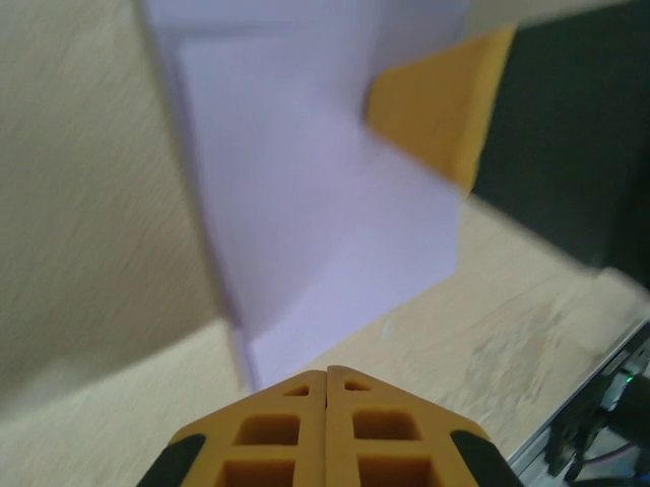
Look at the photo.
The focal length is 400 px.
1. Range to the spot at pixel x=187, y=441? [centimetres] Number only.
6.2
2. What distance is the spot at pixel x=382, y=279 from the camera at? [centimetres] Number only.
14.2
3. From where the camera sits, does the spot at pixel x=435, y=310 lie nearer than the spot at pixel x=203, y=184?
no
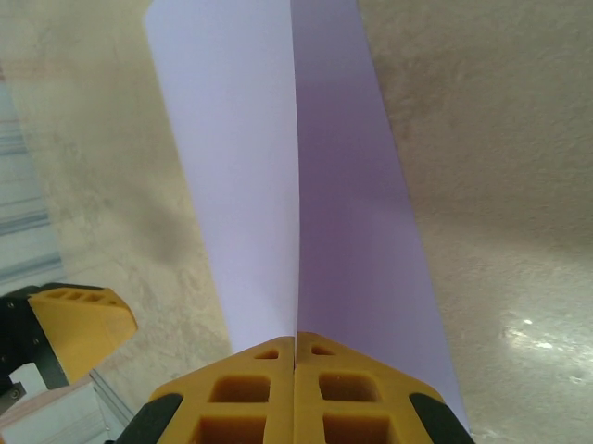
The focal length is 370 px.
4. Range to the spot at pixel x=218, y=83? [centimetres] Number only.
17.5
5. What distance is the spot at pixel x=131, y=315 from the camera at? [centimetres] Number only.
20.8
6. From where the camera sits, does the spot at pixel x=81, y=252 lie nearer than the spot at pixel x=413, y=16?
no
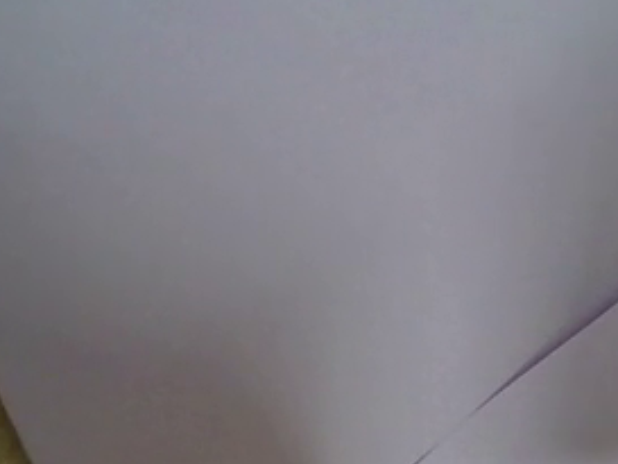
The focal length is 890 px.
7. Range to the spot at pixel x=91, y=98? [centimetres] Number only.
6.4
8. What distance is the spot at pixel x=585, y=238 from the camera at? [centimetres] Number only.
11.0
